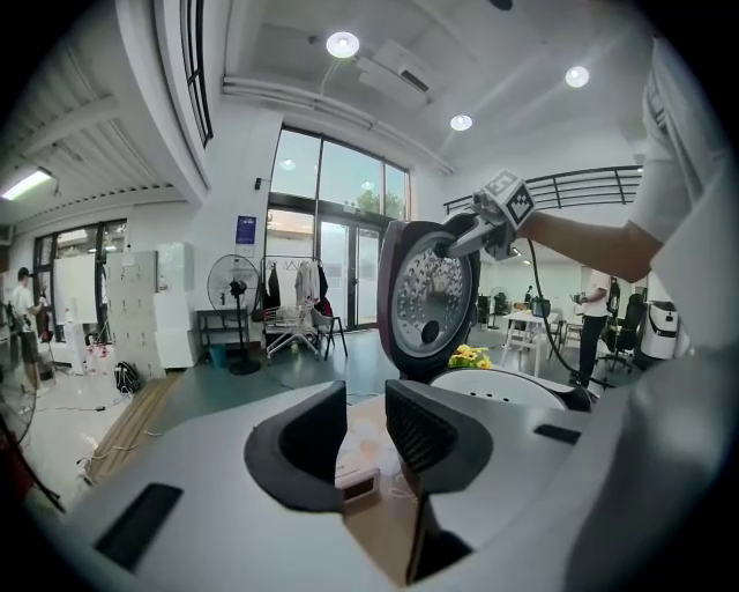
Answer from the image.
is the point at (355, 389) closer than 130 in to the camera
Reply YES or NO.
YES
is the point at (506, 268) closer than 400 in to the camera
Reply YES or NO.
YES
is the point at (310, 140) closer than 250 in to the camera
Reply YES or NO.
YES
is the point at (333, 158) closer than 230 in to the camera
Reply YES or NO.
YES
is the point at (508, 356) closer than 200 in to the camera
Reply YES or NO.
YES
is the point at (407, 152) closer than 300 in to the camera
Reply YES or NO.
YES
